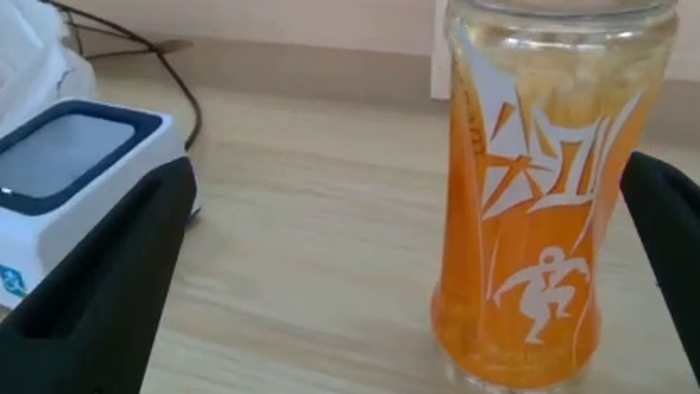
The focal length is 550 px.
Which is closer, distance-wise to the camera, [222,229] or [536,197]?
[536,197]

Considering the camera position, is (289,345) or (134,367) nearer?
(134,367)

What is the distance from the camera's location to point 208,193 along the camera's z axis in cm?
37.8

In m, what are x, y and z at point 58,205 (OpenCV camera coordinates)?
(-0.136, 0.004, 0.264)

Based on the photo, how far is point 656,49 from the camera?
145 millimetres

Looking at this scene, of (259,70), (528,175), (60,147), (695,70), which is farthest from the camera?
(259,70)

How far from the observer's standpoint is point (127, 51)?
637 millimetres

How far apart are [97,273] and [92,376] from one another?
0.066 feet

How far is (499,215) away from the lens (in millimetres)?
175

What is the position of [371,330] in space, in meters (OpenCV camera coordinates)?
(0.010, 0.064, 0.267)

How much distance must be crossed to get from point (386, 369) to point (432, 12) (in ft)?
1.314

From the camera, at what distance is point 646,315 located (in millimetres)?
265

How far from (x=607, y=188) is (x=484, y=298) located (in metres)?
0.058

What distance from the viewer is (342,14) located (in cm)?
58.6

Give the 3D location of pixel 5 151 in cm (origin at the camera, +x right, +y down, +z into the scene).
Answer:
(-18.9, -2.5, 31.2)

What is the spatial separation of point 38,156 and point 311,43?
1.202 ft

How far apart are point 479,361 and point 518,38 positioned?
0.128m

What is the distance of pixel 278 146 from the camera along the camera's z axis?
0.428 m

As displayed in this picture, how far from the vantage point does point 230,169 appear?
1.320ft

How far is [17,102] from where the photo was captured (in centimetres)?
39.7

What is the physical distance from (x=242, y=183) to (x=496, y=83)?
262 mm

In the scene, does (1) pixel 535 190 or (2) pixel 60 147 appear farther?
(2) pixel 60 147

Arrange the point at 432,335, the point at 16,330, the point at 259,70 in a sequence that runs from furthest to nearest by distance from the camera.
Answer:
the point at 259,70 > the point at 432,335 > the point at 16,330
